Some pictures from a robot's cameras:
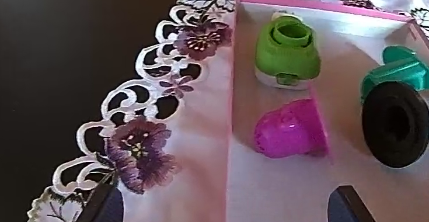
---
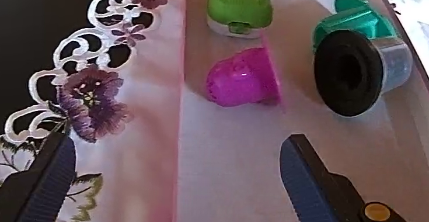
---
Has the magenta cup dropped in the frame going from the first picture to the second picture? No.
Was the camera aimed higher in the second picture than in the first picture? No.
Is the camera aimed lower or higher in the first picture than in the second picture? Higher.
